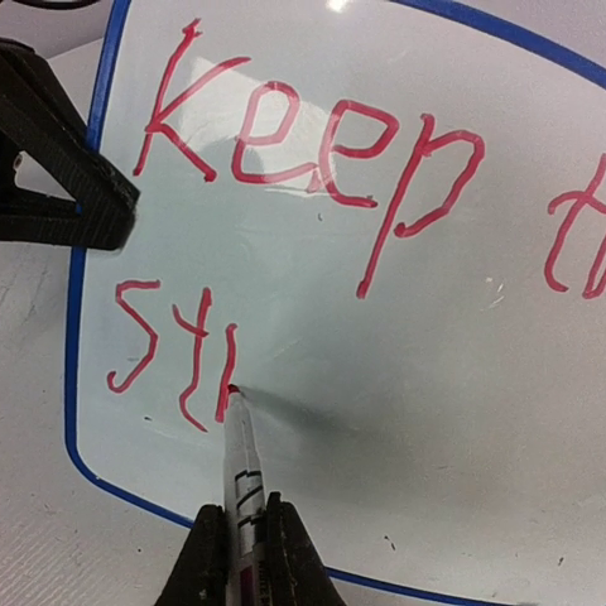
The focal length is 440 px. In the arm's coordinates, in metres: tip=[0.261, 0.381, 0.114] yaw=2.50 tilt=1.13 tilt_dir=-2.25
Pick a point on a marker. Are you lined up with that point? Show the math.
Marker: pixel (244, 461)
Where the gripper would land if lowered straight down: (253, 525)
Gap right in the image ≈ -0.002 m
Gap up in the image ≈ 0.017 m
Image right, in the arm's axes = (cos(yaw), sin(yaw)) = (cos(2.50), sin(2.50)) = (-0.801, 0.598)
Image up, in the arm's axes = (-sin(yaw), cos(yaw)) = (-0.598, -0.801)
Move = gap right × image right + gap up × image up = -0.002 × (-0.801, 0.598) + 0.017 × (-0.598, -0.801) = (-0.009, -0.015) m
Goal = tip + move = (0.261, 0.381) + (-0.009, -0.015) = (0.252, 0.366) m
Distance to move = √((-0.009)² + (-0.015)²) = 0.017 m
Lined up (within 0.02 m)? 0.017 < 0.02, so yes
